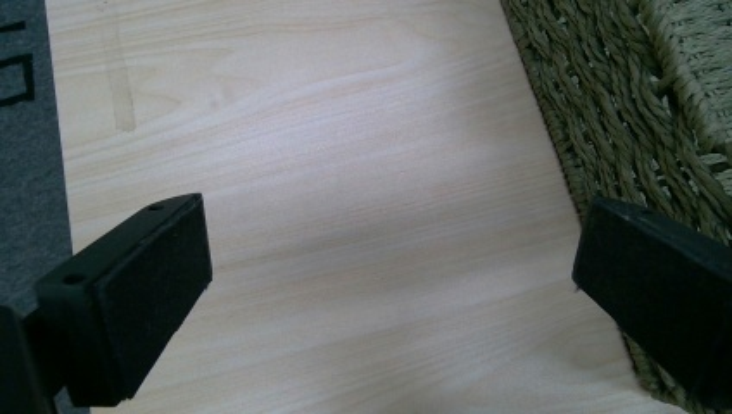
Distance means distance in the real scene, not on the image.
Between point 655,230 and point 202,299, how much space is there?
0.582 ft

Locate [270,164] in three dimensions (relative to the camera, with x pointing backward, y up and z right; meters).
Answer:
(-0.193, 0.022, -0.050)

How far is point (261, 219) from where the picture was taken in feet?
0.617

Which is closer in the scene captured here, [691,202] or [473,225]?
[691,202]

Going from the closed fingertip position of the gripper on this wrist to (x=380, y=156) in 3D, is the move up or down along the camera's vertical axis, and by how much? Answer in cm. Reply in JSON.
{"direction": "up", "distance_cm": 2.9}

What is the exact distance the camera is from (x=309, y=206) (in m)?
0.190

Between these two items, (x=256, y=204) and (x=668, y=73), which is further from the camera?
(x=256, y=204)

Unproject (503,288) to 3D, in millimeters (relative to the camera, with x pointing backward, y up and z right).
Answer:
(-185, -40, 68)

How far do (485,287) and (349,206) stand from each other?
0.079 metres

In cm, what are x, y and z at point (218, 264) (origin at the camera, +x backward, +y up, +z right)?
(-18.4, -2.8, -7.3)

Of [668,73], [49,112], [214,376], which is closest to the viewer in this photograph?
[668,73]

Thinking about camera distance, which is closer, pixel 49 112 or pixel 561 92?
pixel 561 92

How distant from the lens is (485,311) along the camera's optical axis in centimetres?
18.2

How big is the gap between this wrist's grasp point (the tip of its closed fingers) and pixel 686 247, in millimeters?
66

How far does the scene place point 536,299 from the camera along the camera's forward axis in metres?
0.184

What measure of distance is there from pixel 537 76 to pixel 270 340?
0.629 ft

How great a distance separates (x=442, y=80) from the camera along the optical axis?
0.205m

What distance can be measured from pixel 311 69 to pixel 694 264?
186 mm

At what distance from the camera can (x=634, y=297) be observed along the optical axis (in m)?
0.073

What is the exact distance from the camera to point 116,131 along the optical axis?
0.194m

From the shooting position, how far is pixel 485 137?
199mm

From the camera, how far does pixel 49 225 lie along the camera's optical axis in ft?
2.617

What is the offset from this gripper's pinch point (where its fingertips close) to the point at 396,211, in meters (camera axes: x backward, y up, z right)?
(-0.079, 0.000, 0.005)

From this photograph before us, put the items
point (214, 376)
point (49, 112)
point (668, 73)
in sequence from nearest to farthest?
1. point (668, 73)
2. point (214, 376)
3. point (49, 112)

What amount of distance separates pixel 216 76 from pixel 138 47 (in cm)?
4.7

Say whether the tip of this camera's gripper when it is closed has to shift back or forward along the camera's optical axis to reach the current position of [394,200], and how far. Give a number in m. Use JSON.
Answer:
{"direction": "forward", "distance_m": 0.080}

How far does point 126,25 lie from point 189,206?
182 millimetres
